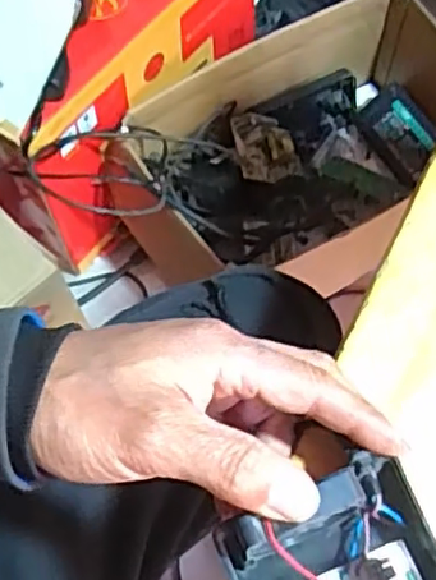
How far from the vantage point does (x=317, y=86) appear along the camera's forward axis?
3.322 feet

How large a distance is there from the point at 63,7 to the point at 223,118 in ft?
0.85

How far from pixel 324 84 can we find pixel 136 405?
0.81m

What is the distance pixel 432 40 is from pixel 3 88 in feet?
1.71

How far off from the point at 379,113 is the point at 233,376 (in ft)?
2.63

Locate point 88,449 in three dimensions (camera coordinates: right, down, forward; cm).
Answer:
(-4.6, 5.7, 28.3)

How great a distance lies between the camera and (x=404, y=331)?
0.38 meters

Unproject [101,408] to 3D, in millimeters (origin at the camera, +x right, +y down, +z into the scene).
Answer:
(-42, 43, 284)

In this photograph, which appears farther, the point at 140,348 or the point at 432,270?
the point at 432,270

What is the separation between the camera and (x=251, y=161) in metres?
0.95

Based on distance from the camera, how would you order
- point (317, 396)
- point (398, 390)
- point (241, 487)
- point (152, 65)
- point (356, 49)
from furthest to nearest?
point (356, 49) → point (152, 65) → point (398, 390) → point (317, 396) → point (241, 487)

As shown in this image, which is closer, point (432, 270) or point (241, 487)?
point (241, 487)

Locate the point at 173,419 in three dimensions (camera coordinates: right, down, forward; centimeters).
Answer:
(-1.6, 4.7, 28.2)

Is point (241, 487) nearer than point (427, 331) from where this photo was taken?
Yes

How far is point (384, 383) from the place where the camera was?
367mm

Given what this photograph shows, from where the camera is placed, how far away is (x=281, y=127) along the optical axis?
0.99 meters

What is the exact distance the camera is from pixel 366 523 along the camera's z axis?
1.085 feet

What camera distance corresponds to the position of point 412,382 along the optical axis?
1.193ft

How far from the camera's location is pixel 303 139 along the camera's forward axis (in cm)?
103.0

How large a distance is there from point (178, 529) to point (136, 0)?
0.59 metres

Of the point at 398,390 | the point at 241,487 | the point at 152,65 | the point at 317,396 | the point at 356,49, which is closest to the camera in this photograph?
the point at 241,487

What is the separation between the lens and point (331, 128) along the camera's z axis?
3.447 feet

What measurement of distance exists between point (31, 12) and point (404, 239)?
50.1cm
